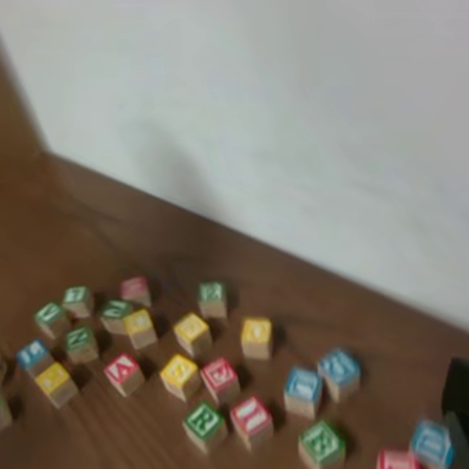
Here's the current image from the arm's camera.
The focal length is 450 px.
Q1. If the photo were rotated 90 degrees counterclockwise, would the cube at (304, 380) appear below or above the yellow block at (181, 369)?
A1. above

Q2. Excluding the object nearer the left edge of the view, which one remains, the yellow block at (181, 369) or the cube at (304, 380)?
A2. the cube

